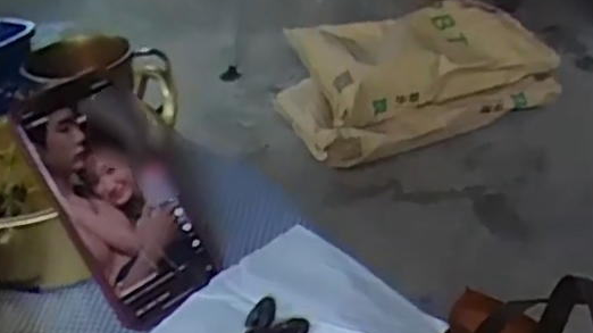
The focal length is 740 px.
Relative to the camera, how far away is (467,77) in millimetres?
2379

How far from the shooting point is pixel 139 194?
0.49 metres

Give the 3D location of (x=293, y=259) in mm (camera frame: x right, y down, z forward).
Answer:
(-2, 64, 512)

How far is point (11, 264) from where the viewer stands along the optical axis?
50.0cm

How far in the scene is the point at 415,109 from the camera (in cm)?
227.8

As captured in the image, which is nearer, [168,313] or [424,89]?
[168,313]

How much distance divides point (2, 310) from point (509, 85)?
2.07m

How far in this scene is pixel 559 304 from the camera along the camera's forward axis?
0.72 m

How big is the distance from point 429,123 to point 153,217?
1848 mm

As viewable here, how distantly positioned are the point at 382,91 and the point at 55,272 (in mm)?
1765

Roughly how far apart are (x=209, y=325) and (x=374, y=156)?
1672 millimetres

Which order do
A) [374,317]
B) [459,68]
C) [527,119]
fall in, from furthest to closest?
1. [459,68]
2. [527,119]
3. [374,317]

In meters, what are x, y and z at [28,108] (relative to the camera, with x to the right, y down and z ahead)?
(-0.165, -0.036, 0.459)

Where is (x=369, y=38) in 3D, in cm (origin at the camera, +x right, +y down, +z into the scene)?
(24.2, -42.5, 246.6)

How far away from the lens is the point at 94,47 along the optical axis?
0.67m

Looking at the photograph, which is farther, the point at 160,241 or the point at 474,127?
the point at 474,127

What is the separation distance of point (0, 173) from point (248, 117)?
206.5cm

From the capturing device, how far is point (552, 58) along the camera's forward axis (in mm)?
2443

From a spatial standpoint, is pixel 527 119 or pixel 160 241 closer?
pixel 160 241

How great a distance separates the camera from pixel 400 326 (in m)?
0.45

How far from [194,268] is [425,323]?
0.509ft

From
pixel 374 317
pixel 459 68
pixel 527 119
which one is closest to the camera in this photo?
pixel 374 317

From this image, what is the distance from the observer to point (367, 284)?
491mm
